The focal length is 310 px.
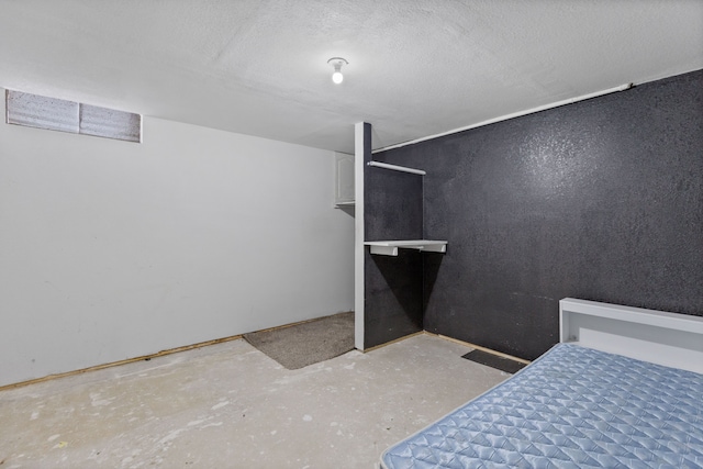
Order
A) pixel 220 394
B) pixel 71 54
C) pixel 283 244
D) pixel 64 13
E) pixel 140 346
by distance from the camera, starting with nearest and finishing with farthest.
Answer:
1. pixel 64 13
2. pixel 71 54
3. pixel 220 394
4. pixel 140 346
5. pixel 283 244

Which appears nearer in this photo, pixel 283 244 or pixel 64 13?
pixel 64 13

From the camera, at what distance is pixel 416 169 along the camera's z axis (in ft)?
12.8

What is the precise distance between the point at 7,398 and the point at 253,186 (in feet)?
9.13

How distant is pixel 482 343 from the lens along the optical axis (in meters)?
3.33

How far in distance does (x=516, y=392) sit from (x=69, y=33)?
123 inches

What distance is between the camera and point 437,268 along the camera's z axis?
3.74 m

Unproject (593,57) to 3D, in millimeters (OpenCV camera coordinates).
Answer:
(1572, -1148, 2020)

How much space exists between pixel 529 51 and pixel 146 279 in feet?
12.5

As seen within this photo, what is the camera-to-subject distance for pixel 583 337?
2531 millimetres

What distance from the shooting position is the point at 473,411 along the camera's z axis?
1.40m

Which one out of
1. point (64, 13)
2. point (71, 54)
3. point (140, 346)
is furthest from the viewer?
point (140, 346)

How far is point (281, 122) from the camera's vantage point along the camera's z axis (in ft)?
11.0

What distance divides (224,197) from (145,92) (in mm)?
1338

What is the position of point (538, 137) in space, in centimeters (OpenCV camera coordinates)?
(174, -90, 289)

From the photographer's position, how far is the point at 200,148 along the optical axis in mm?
3494

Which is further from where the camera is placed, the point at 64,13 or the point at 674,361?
the point at 674,361

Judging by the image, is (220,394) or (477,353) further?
(477,353)

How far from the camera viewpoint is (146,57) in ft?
6.66

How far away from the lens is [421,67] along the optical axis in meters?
2.16

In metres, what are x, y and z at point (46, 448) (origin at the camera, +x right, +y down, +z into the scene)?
(-1.80, 1.27, 1.84)

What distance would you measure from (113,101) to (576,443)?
3.90 meters

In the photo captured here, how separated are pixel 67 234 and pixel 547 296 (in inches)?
172
